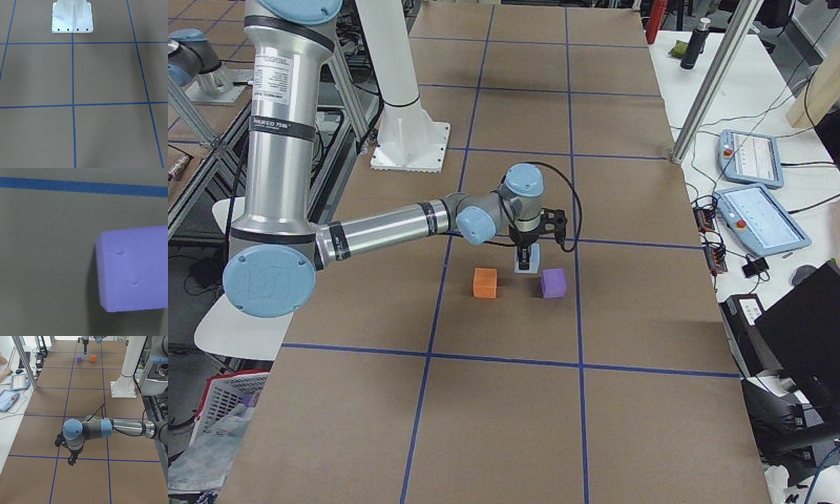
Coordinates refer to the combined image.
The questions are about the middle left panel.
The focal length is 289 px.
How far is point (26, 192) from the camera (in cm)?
27.8
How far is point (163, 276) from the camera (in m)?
0.208
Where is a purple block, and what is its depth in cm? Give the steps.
Pixel: (144, 268)
Opposite edges: (140, 227), (147, 309)
Size in the image = √((147 − 140)² + (309 − 227)²) = 82 px
True size ≈ 5.9 cm
Depth = focal length × true size ÷ size in the image = 289 × 5.9 ÷ 82 = 20.8 cm
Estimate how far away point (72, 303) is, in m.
0.272
